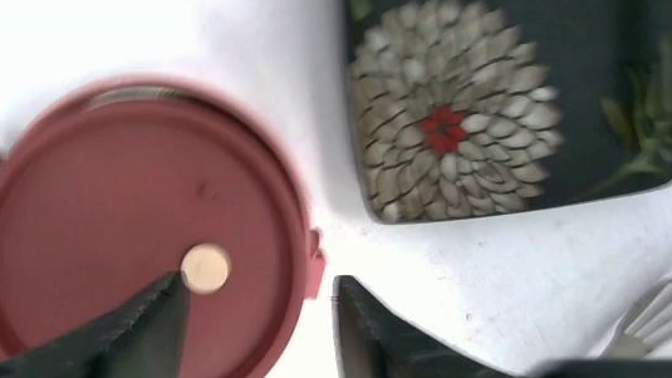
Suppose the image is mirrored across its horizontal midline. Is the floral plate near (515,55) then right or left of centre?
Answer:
right
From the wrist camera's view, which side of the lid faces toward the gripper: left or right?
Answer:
right
